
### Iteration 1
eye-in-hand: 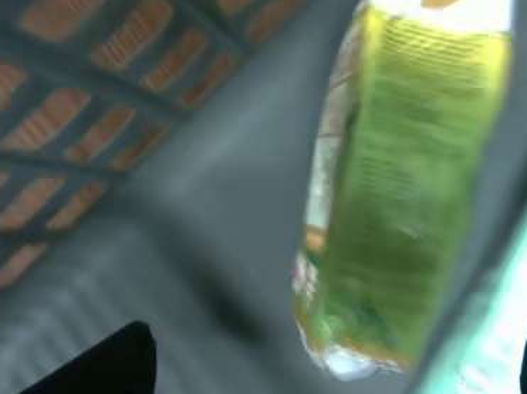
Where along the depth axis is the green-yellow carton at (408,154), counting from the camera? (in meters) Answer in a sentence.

The image puts the green-yellow carton at (408,154) at a depth of 0.127 m.

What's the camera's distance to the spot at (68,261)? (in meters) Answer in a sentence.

The depth at the spot at (68,261) is 0.212 m.

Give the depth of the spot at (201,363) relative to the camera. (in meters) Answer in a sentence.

From the viewpoint of this photo, the spot at (201,363) is 0.209 m away.

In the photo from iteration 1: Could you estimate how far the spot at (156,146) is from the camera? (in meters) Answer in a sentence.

The spot at (156,146) has a depth from the camera of 0.188 m.


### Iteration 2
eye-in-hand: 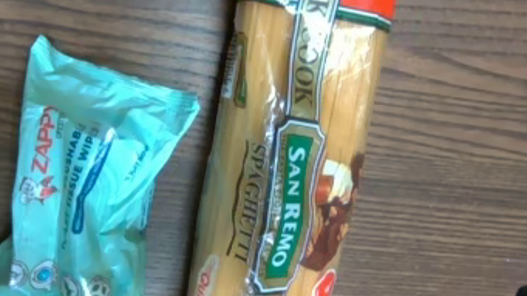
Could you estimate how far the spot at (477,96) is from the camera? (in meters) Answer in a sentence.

The distance from the camera to the spot at (477,96) is 0.288 m.


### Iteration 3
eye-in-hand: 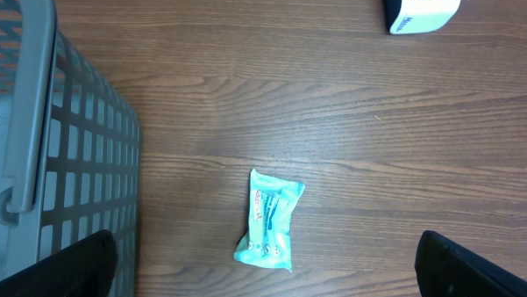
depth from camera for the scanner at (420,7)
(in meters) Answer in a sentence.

The depth at the scanner at (420,7) is 0.410 m.

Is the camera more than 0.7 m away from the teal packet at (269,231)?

no

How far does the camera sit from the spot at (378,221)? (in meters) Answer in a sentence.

In camera coordinates, the spot at (378,221) has a depth of 0.432 m.


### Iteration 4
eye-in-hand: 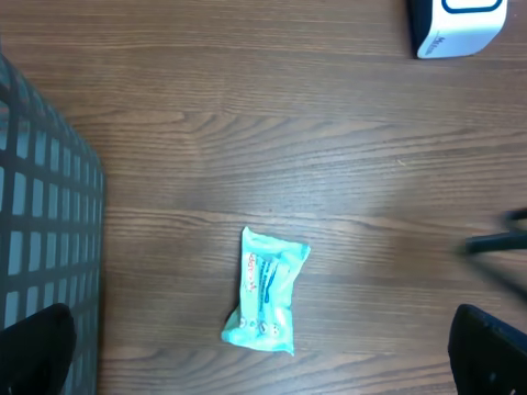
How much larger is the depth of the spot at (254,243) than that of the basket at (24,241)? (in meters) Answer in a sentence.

The range offset of the spot at (254,243) beyond the basket at (24,241) is 0.187 m.

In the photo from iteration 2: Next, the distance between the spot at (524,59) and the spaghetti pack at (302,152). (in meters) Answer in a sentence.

The straight-line distance between the spot at (524,59) and the spaghetti pack at (302,152) is 0.156 m.

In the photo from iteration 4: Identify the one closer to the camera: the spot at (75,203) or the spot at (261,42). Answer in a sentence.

Of the spot at (75,203) and the spot at (261,42), nearest the camera position is the spot at (75,203).

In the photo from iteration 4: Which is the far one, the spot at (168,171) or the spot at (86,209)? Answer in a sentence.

Depth comparison of the spot at (168,171) and the spot at (86,209): the farther is the spot at (168,171).

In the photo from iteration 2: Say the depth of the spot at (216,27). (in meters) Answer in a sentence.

The depth at the spot at (216,27) is 0.248 m.

